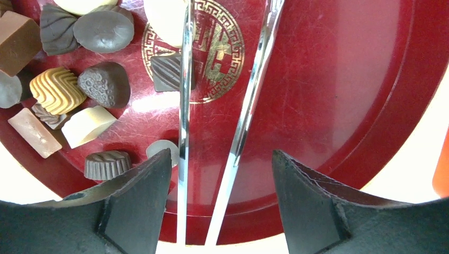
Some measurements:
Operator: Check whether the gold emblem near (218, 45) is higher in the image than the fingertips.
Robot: yes
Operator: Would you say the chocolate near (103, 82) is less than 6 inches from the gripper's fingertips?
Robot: yes
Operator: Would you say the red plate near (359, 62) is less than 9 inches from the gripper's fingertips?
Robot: yes
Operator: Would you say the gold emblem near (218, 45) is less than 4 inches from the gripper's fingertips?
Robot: yes
